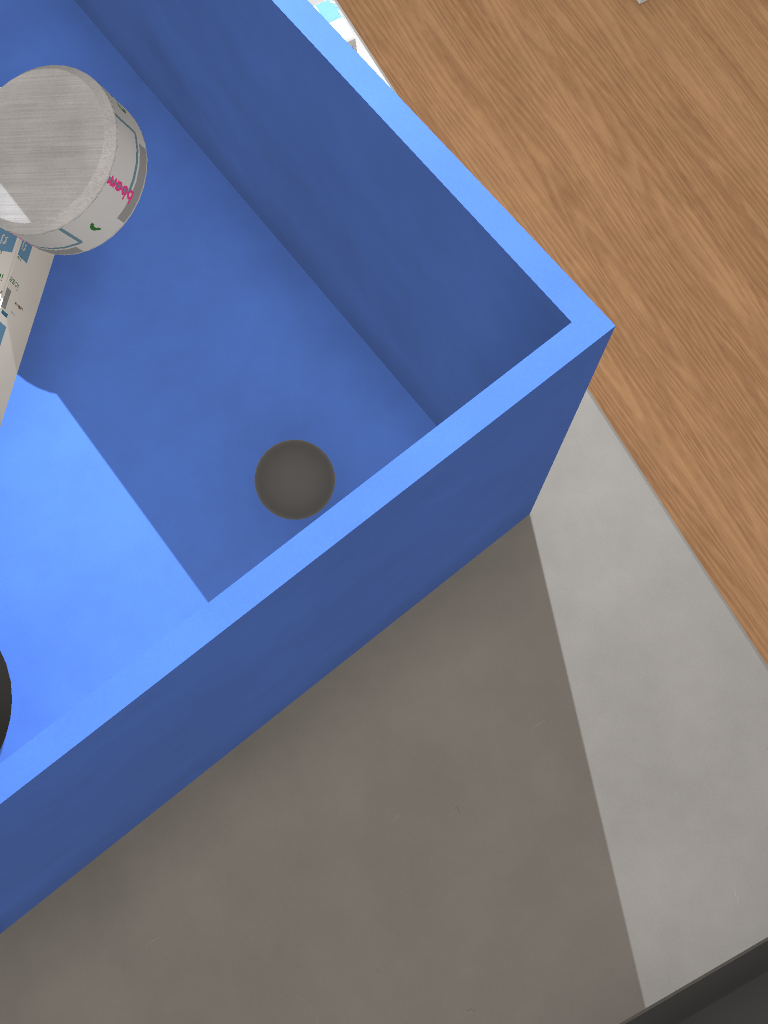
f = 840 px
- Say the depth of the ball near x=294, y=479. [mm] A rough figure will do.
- 400 mm
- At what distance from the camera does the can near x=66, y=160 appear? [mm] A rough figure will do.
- 402 mm
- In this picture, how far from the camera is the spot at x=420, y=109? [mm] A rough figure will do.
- 1542 mm
